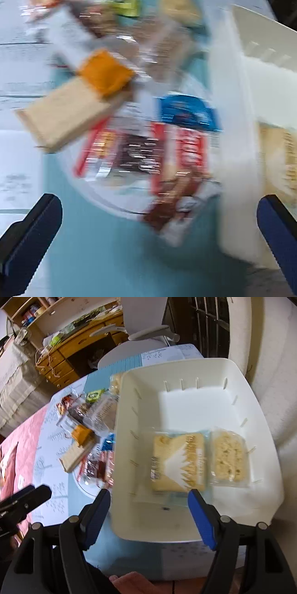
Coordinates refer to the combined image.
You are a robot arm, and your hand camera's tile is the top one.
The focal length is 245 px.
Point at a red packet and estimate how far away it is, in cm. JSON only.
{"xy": [182, 165], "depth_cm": 26.5}
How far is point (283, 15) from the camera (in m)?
0.651
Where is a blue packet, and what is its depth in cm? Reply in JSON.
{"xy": [186, 109], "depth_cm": 28.0}
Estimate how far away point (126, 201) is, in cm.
24.9
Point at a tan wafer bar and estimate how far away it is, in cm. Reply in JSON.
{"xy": [67, 114], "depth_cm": 24.6}
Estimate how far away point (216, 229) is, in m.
0.263
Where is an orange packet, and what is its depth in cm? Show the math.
Location: (105, 71)
Opposite edges: (91, 88), (119, 61)
Span in the image = √((119 − 91)² + (88 − 61)²) = 39 px
Real span ≈ 4.3 cm
Depth = focal length × real span / span in the image = 245 × 4.3 / 39 = 27.0 cm
